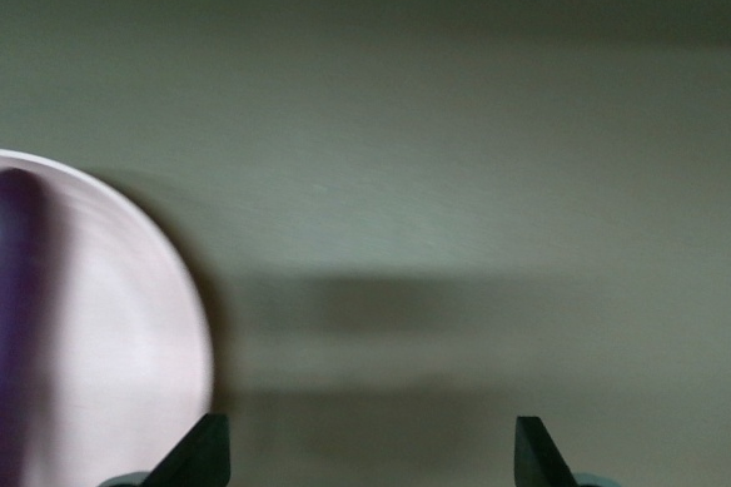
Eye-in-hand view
1. Which half of the frame is the worse place to drop a tool that must not touch the eggplant at (19, 312), left or right? Answer in JSON.
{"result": "left"}
2. With pixel columns counted from the left edge, is the centre column minus the eggplant at (19, 312)'s column positive or negative? Answer in JSON.
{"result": "positive"}
3. Is it false that the pink plate at (120, 349) sits right of the photo's centre? Answer in JSON.
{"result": "yes"}
